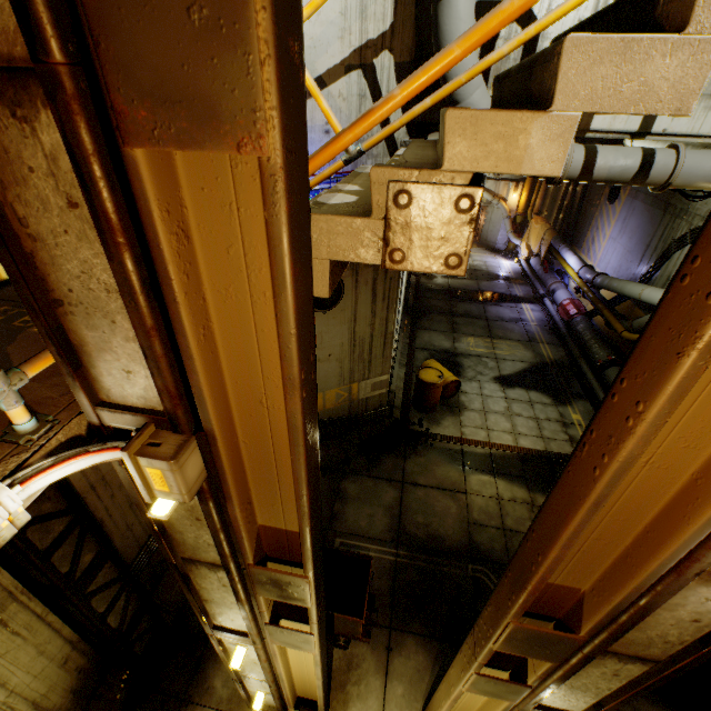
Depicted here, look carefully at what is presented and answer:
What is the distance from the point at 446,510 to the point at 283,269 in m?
8.20

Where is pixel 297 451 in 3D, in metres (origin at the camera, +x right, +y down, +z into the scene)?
(-0.28, 0.45, 1.68)

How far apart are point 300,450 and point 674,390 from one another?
4.70 ft

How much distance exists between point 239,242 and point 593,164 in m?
5.90

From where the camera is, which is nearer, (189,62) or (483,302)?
(189,62)

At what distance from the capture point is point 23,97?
3.55 feet

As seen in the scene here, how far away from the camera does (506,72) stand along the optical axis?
2.43 m

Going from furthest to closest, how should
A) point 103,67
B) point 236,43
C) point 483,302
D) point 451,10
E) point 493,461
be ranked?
point 483,302 → point 493,461 → point 451,10 → point 103,67 → point 236,43

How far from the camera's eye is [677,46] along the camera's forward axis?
4.27ft

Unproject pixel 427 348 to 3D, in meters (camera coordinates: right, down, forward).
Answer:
(2.72, -0.27, 13.50)

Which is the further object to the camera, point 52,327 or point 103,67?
point 52,327

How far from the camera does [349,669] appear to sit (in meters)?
5.73

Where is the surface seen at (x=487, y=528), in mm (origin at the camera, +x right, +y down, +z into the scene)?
(2870, 3766, 7750)

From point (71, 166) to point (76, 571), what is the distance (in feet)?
14.6

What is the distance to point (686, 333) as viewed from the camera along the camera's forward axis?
1104 mm

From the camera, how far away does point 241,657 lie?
147 inches

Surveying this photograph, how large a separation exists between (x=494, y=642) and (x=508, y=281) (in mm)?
19057

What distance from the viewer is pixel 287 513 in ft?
7.63

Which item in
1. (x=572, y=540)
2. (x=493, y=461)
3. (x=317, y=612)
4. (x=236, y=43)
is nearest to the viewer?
(x=236, y=43)

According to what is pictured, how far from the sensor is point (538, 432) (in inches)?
398

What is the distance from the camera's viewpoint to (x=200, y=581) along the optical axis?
3.02m

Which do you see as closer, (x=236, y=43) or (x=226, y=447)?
(x=236, y=43)

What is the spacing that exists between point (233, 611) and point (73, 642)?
3.17 m
